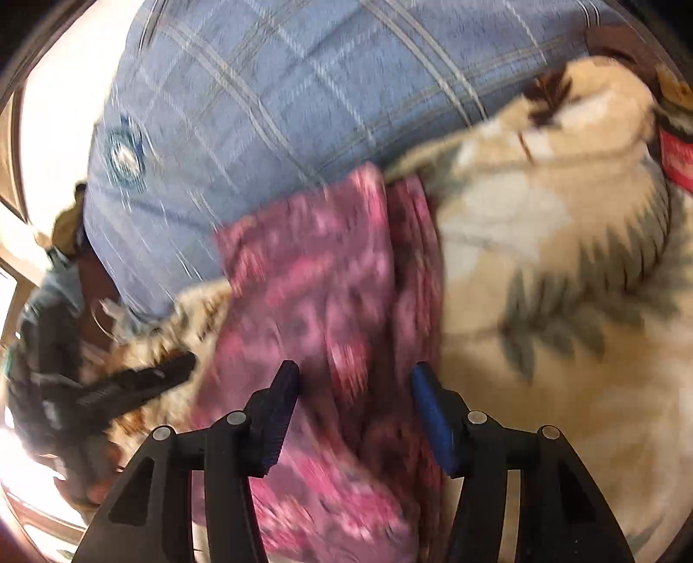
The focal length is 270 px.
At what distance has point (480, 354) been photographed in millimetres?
118

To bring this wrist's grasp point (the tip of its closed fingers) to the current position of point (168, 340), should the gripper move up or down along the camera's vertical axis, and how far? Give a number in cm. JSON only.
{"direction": "down", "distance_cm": 6.3}

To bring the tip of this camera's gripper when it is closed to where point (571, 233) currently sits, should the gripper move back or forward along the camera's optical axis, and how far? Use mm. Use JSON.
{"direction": "back", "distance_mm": 28}

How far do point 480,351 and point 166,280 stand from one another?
1.830 feet

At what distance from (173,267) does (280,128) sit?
0.351 metres

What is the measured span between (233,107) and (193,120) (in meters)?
0.067

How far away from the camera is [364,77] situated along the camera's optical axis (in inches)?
6.81

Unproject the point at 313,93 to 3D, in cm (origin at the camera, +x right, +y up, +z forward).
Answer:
(-3.2, 18.6, 19.4)

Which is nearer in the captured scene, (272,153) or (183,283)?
(272,153)

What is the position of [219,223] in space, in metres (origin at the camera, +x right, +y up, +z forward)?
(-0.182, 0.099, 0.334)

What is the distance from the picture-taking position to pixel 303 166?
0.251 m

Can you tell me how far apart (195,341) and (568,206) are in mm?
501

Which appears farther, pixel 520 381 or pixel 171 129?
pixel 171 129

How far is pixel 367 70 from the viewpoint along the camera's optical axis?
16.8 centimetres

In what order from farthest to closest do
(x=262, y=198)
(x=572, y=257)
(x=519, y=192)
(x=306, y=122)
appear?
(x=262, y=198)
(x=306, y=122)
(x=519, y=192)
(x=572, y=257)

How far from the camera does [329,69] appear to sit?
17.4cm

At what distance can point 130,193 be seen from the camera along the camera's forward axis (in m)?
0.332

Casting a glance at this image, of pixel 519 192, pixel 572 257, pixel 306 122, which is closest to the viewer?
pixel 572 257

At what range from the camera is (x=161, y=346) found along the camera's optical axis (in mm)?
477

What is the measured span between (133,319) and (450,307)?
0.788 meters

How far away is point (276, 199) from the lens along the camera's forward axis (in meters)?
0.288

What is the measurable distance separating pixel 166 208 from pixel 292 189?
24.0 cm

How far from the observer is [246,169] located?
10.60 inches

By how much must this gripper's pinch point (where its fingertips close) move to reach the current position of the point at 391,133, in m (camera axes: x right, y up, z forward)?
(0.037, 0.179, 0.075)

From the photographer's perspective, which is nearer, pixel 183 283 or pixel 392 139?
pixel 392 139

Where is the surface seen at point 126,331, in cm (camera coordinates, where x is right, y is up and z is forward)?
(-62.8, -10.6, 54.9)

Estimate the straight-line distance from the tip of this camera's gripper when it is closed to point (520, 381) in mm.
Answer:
84
